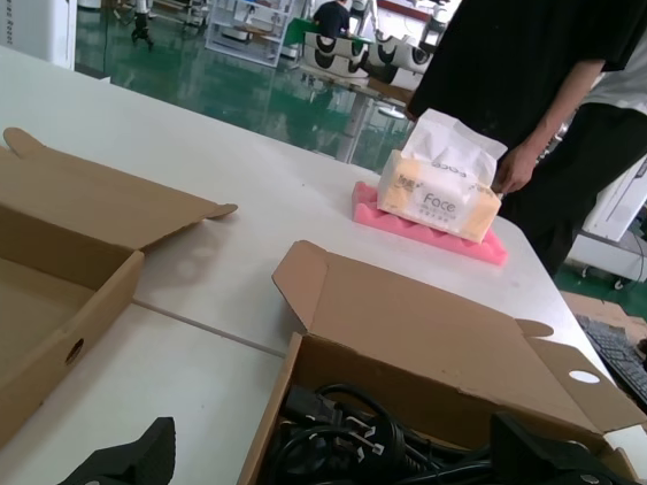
the point at (309, 158) → the tissue box at (441, 192) length: 32 cm
estimated 3D distance, the point at (341, 181) to the point at (615, 202): 209 cm
the point at (104, 47) distance from viewpoint: 442 cm
